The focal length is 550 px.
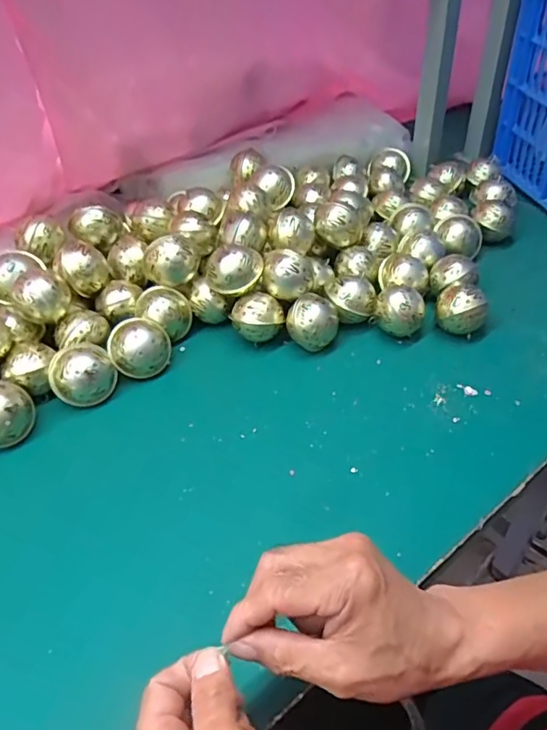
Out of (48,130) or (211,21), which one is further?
(211,21)

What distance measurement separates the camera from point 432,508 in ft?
1.522

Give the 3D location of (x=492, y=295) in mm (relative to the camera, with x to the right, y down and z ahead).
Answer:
(277, -88, 682)

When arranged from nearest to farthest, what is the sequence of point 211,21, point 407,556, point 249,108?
point 407,556 < point 249,108 < point 211,21

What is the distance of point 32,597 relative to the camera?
0.445 m

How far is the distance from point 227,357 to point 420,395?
0.222 m

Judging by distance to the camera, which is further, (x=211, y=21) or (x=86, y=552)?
(x=211, y=21)

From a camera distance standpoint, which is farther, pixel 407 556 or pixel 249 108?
pixel 249 108

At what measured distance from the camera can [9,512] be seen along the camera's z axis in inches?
19.74

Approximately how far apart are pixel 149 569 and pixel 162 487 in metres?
0.075

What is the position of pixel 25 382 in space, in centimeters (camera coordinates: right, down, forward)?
(-25.6, 1.9, 59.2)

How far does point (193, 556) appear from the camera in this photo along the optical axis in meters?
0.458

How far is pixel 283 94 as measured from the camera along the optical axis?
1.144 meters

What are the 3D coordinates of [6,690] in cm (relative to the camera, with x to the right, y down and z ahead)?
(-18.7, 22.9, 39.7)

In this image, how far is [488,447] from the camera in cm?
51.3

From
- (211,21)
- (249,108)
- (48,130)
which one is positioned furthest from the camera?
(211,21)

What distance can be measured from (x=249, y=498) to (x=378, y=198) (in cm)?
53.6

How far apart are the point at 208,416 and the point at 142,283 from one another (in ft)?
0.761

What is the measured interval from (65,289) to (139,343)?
11.4 centimetres

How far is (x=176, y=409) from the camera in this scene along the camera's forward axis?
0.577m

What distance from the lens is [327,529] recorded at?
46.1 centimetres

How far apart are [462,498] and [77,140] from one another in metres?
0.762

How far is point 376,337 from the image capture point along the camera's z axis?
25.13 inches
